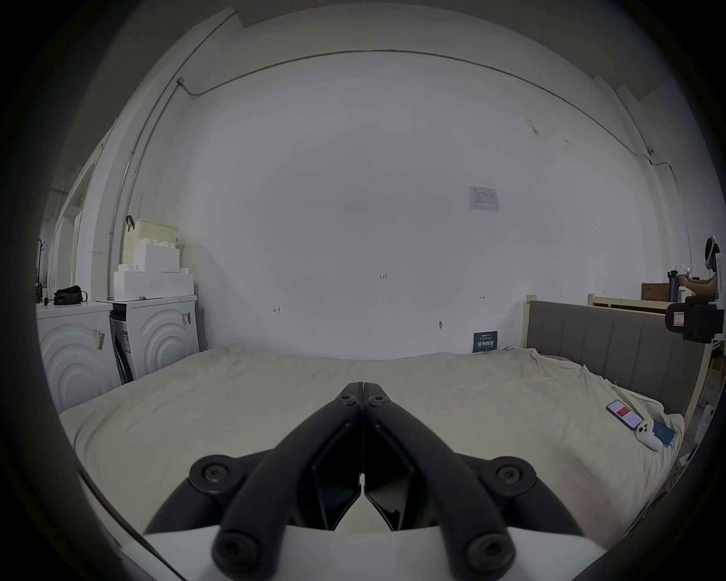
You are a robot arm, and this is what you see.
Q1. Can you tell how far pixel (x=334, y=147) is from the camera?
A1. 119.4 centimeters

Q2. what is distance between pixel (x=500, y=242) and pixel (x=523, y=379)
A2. 85.0 centimeters

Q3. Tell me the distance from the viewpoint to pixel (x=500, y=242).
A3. 115.6 centimeters

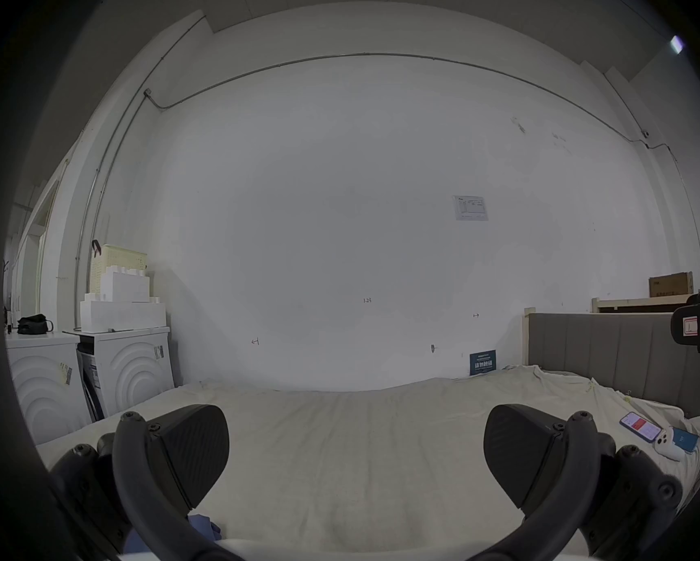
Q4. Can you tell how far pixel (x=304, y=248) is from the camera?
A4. 124.6 centimeters

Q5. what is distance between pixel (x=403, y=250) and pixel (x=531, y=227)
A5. 91.9 centimeters

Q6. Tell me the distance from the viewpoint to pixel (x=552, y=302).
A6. 111.9 centimeters

